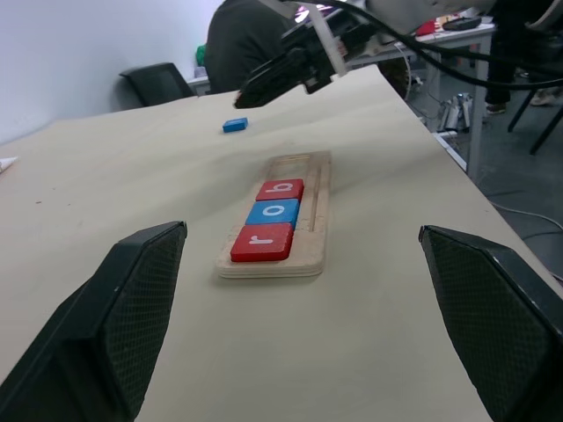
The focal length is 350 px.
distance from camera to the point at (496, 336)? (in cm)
6.7

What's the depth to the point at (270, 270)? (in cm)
17.2

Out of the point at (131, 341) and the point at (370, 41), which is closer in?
point at (131, 341)

